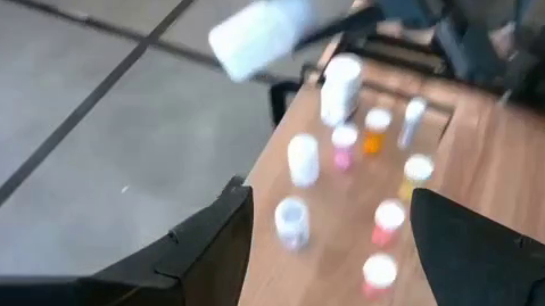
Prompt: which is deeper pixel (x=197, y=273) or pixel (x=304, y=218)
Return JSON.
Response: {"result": "pixel (x=304, y=218)"}

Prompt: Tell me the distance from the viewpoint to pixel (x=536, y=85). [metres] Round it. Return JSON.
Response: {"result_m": 0.6}

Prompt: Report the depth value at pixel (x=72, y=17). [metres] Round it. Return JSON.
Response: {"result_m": 2.3}

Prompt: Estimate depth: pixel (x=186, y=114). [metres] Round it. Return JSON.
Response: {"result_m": 1.8}

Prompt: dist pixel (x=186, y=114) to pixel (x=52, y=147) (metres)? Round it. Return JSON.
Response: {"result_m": 0.6}

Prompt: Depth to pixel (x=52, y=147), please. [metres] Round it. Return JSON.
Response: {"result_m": 1.8}

